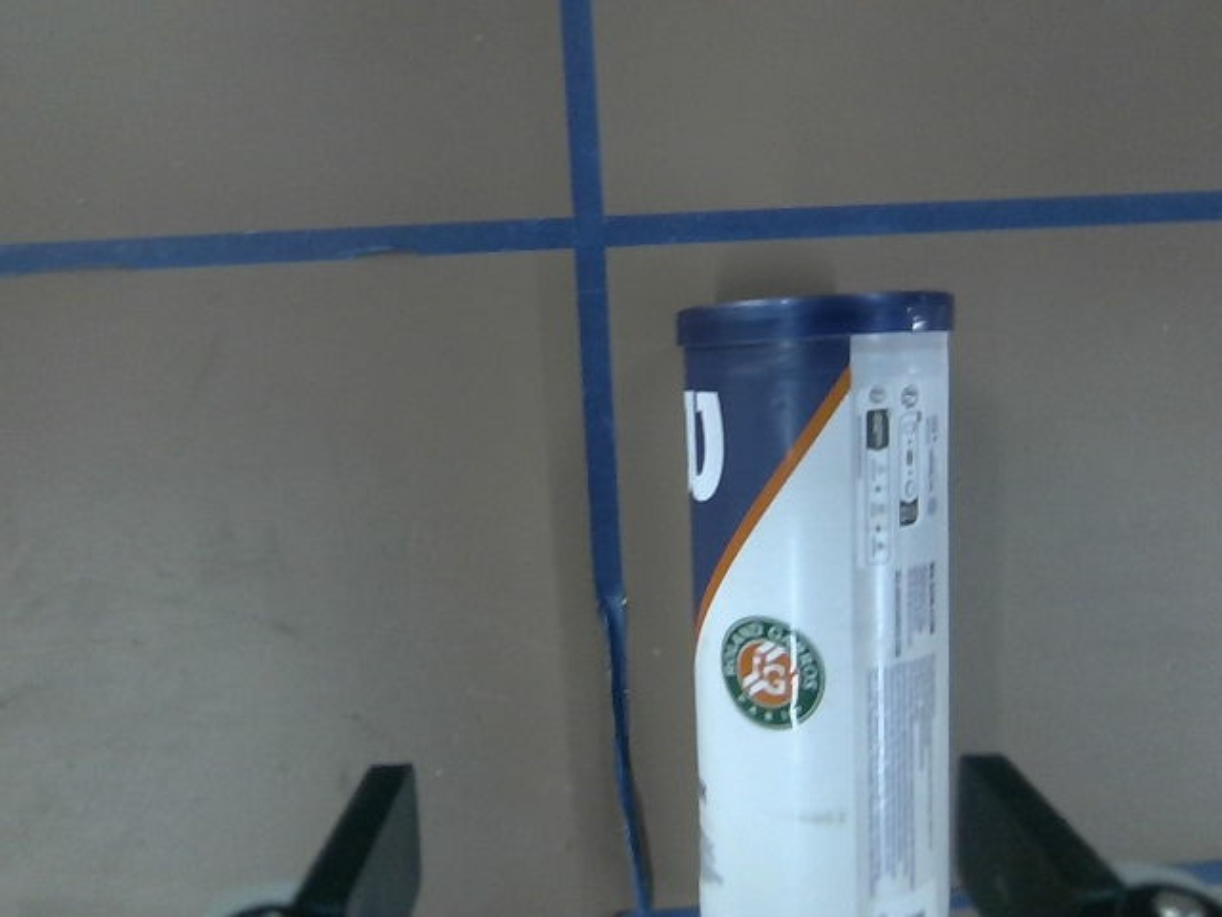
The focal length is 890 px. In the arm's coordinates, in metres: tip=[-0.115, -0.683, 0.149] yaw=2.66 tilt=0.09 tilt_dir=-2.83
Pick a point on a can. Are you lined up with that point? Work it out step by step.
Can: at (816, 400)
Spot straight below the gripper: (629, 615)
Gap right in the picture ~ 0.043 m
Gap up in the picture ~ 0.070 m
Picture right, in the arm's axes = (cos(yaw), sin(yaw)) = (cos(2.66), sin(2.66)) = (-0.886, 0.463)
Picture up, in the arm's axes = (-sin(yaw), cos(yaw)) = (-0.463, -0.886)
Move = gap right * picture right + gap up * picture up = 0.043 * (-0.886, 0.463) + 0.070 * (-0.463, -0.886) = (-0.071, -0.042) m
New position = tip + move = (-0.115, -0.683) + (-0.071, -0.042) = (-0.186, -0.725) m
Distance to move = sqrt((-0.071)**2 + (-0.042)**2) = 0.082 m
Lined up (within 0.02 m)? 0.082 >= 0.02, so no
